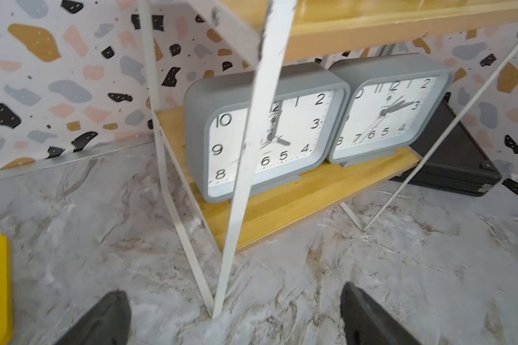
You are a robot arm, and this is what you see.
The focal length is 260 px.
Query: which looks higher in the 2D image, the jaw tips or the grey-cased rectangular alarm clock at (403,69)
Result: the grey-cased rectangular alarm clock at (403,69)
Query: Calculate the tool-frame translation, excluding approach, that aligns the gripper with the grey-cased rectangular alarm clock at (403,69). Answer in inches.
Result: right by 6.7 in; up by 1.5 in
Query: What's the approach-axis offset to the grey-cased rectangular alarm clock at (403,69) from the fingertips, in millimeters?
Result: 211 mm
